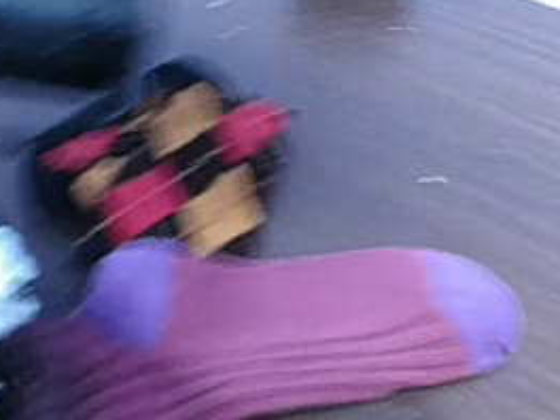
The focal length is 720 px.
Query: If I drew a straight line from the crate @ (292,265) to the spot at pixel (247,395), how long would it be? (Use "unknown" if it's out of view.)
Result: unknown
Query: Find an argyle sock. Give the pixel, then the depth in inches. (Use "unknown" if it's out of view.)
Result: (160,168), 13.9 inches
